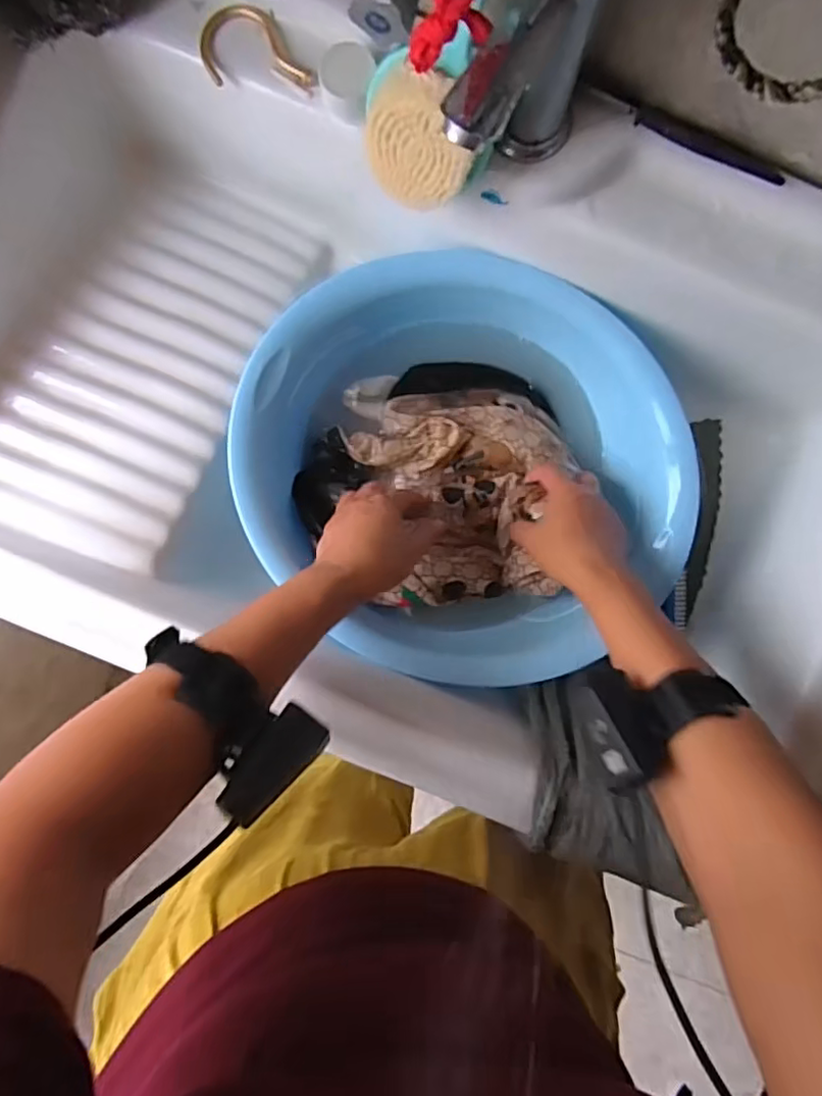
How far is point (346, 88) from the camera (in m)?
0.416
